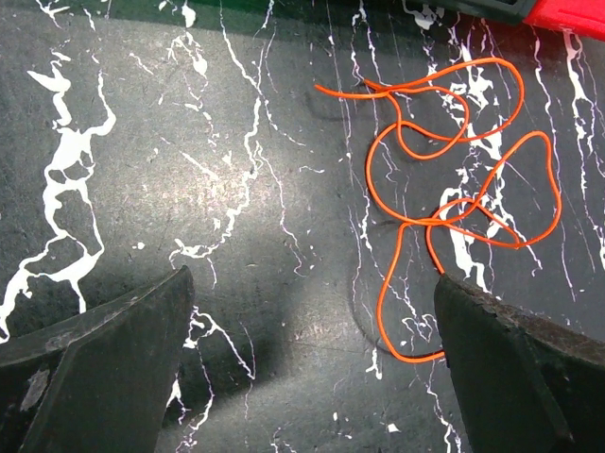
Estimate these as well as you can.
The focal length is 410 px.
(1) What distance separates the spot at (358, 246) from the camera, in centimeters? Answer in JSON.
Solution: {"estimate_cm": 20.4}
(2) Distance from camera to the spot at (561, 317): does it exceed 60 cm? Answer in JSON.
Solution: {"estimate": false}
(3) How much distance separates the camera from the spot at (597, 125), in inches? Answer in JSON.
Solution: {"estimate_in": 11.4}
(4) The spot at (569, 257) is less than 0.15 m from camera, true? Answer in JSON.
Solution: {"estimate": false}
